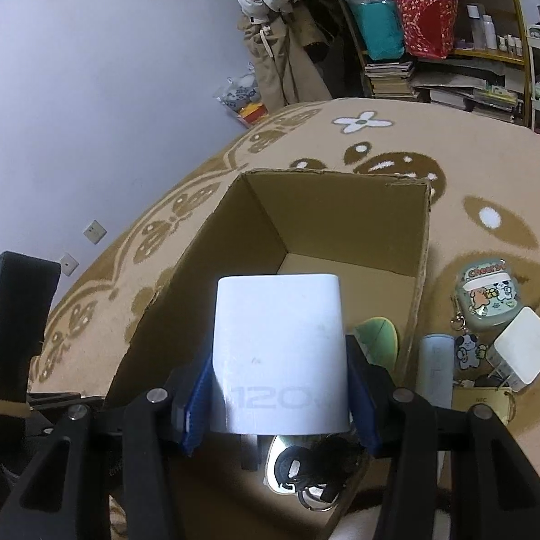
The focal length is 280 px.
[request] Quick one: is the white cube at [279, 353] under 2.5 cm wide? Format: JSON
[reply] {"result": false}
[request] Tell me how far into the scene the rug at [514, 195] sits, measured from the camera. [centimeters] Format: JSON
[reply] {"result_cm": 22.0}
